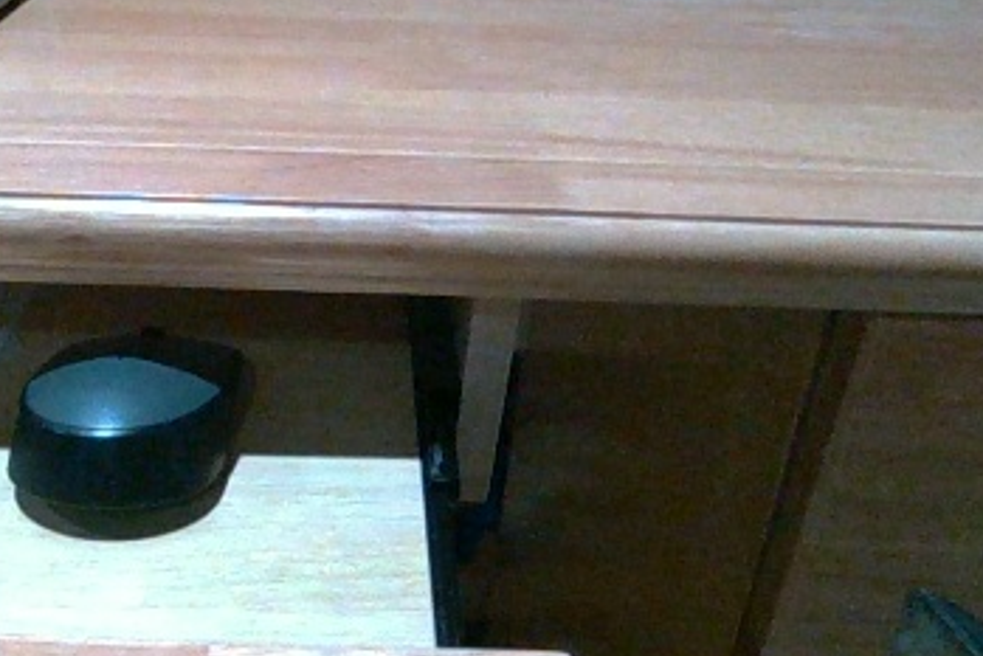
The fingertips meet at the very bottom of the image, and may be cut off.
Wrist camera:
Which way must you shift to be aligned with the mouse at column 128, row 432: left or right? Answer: Left, no doubt.
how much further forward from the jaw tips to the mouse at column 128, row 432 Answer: That'd be 0.17 meters.
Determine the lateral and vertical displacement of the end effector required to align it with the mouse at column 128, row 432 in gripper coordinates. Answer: Move 0.06 meters to the left and 0.09 meters down.
